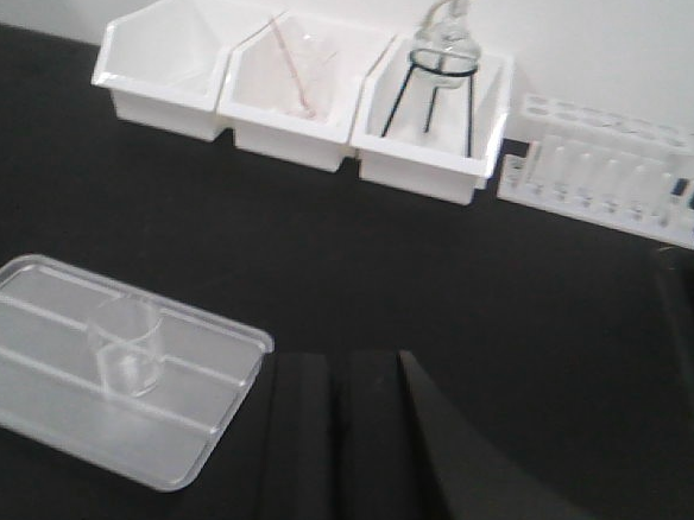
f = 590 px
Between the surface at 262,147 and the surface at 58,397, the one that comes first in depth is the surface at 58,397.
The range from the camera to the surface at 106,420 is 39 cm.
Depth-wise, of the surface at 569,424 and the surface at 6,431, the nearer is the surface at 6,431.
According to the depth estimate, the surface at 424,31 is 66 cm from the camera.
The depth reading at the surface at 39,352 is 43 cm.
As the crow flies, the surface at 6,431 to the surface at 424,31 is 55 cm.
